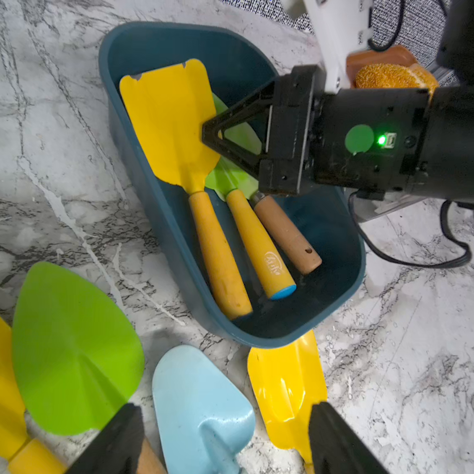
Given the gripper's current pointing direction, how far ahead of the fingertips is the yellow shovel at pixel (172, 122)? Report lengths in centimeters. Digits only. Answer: 18.7
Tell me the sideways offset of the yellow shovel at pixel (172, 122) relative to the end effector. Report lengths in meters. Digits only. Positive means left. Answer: +0.040
